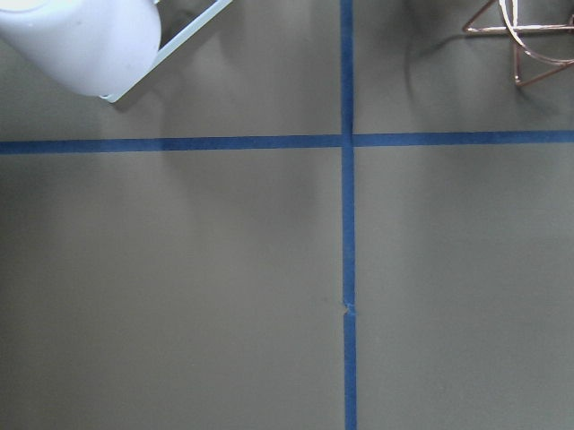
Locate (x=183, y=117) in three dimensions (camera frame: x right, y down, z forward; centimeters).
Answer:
(-8.3, -7.9, 33.2)

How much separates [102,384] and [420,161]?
1.037ft

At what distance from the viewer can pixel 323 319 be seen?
0.342m

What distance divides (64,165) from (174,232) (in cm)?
10.2

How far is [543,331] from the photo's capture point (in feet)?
1.138

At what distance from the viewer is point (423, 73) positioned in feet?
1.097

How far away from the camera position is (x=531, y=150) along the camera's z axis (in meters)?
0.339

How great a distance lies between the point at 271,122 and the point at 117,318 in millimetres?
201

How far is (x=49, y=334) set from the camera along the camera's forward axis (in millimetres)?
337

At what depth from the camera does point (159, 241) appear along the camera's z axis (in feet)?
1.102

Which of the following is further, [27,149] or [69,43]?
[27,149]

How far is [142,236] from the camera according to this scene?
1.100ft

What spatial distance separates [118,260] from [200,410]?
0.461 ft

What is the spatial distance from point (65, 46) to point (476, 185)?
0.988 ft

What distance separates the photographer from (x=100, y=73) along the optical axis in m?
0.225

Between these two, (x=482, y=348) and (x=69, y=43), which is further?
(x=482, y=348)

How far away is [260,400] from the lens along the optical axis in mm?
344

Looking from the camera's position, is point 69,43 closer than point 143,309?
Yes

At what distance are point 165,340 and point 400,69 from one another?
0.290 m

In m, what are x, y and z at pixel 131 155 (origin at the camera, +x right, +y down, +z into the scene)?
(-0.124, -0.049, 0.332)

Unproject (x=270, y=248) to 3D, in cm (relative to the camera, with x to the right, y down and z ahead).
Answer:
(-1.4, 2.5, 33.8)
